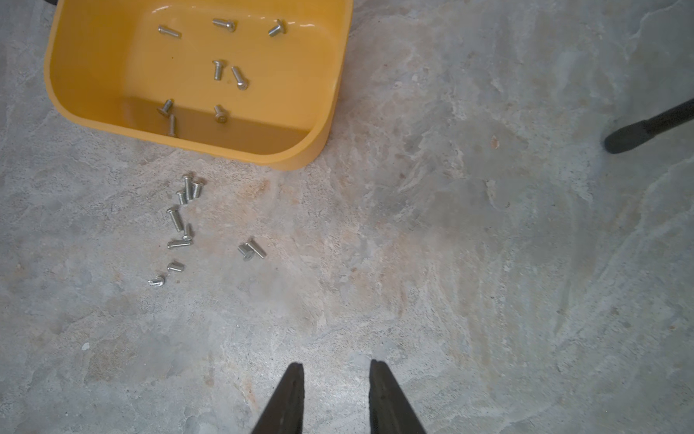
Input: Give me the direct distance from the surface at x=90, y=283 to the surface at x=292, y=258. Roughly is fine. Say it as you would aloud.
Output: Two hundred twenty millimetres.
Input: Checking: how far is the surface at x=178, y=229 from my camera right now? Roughly is fine. Say it as you would aloud.
Output: Two hundred fifty-six millimetres.
Input: Checking: how far is the surface at x=292, y=258 from my camera right now? Roughly is fine. Say it as you would aloud.
Output: Two hundred fifty millimetres.
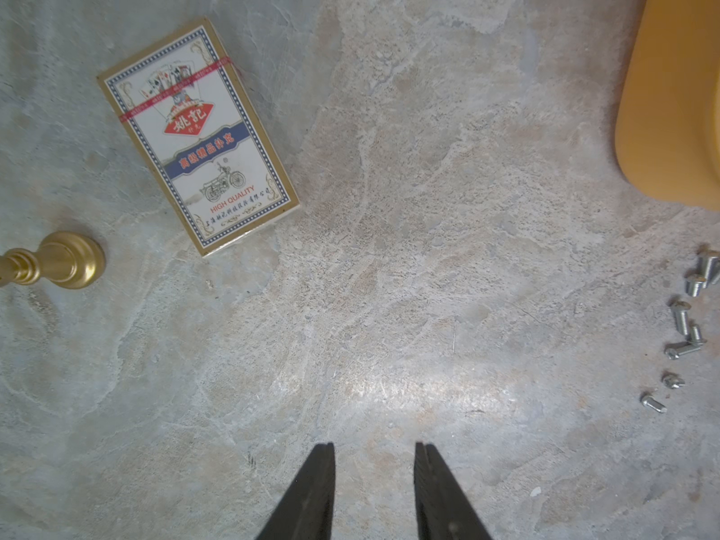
Input: Give me the direct distance from the surface at x=489, y=498 to the surface at x=25, y=294. Roughly is fine. Say it as you would aloud.
Output: Three hundred fifteen millimetres.
Input: Checking: how far is the surface at x=528, y=490 from my camera right now? Roughly is fine. Say it as you would aloud.
Output: Two hundred nine millimetres.
Input: Checking: how far is the surface at x=489, y=498 from my camera right now? Roughly is fine. Say it as you would aloud.
Output: Two hundred nine millimetres.
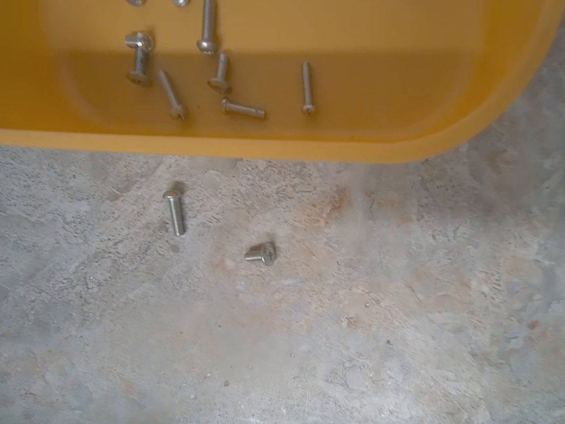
Input: Give me the direct distance from the surface at x=352, y=29 to the surface at x=260, y=15. Roughly is fine. Say it as you would aloud.
Output: Forty-seven millimetres.
Input: Checking: how far is the surface at x=260, y=15 from my camera right now? Roughly is fine. Say it as you would aloud.
Output: One hundred ninety-one millimetres.
Input: Checking: how far is the surface at x=358, y=362 from my camera right now? Roughly is fine. Say it as you would aloud.
Output: One hundred eighty-six millimetres.
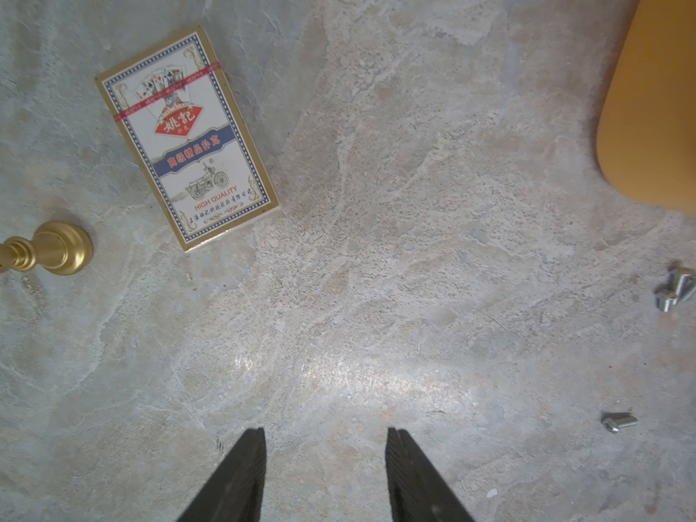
Input: Give me the direct distance from the surface at x=286, y=451 to the surface at x=211, y=408. Roughly is fine. Say it as you would aloud.
Output: Fifty-nine millimetres.
Input: Checking: how far is the surface at x=0, y=368 from my camera right now? Roughly is fine. Say it as you would aloud.
Output: One hundred sixty-seven millimetres.
Input: Checking: how far is the surface at x=383, y=96 from my camera right now? Roughly is fine. Say it as you would aloud.
Output: One hundred sixty-seven millimetres.
